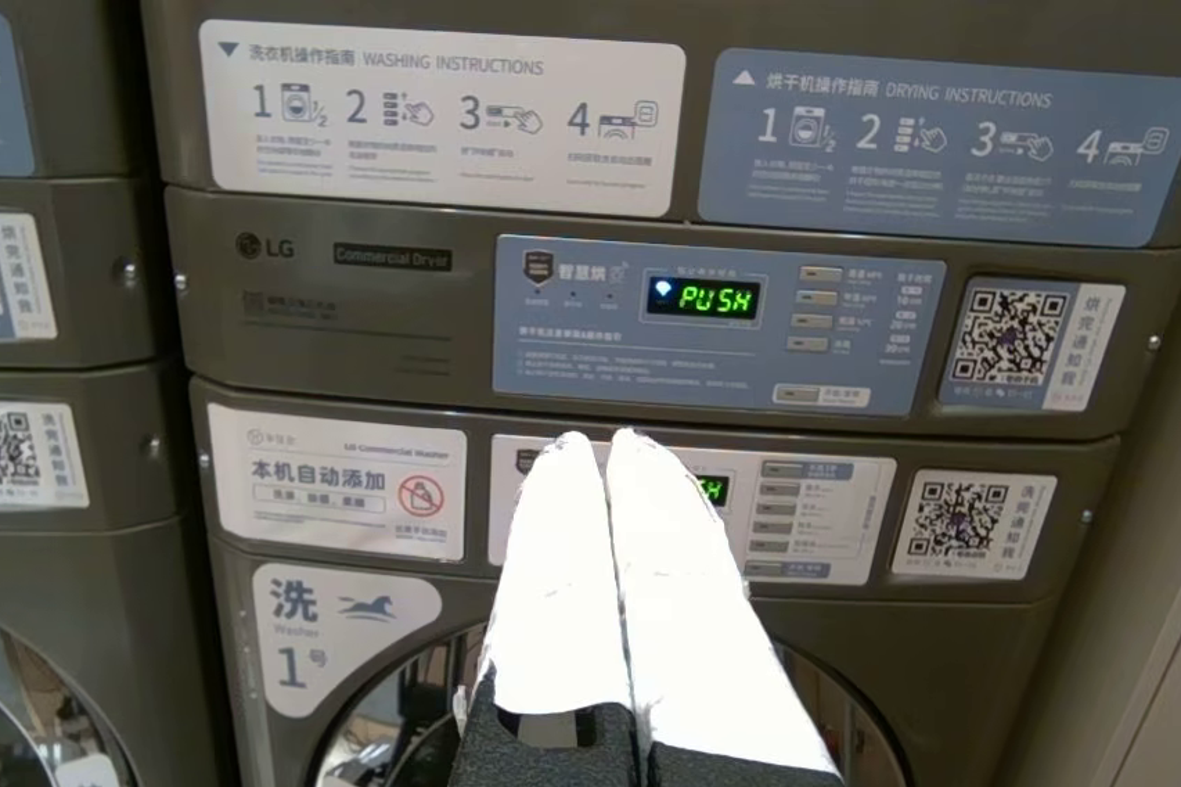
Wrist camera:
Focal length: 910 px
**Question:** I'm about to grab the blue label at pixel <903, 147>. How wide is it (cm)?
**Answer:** approximately 9.6 cm

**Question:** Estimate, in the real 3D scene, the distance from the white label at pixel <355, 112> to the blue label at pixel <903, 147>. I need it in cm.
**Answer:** approximately 32.2 cm

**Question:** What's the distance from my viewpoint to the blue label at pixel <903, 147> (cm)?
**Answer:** approximately 52.6 cm

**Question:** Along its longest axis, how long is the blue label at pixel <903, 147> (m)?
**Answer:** approximately 0.284 m

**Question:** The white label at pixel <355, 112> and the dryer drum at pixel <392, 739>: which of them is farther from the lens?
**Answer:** the dryer drum

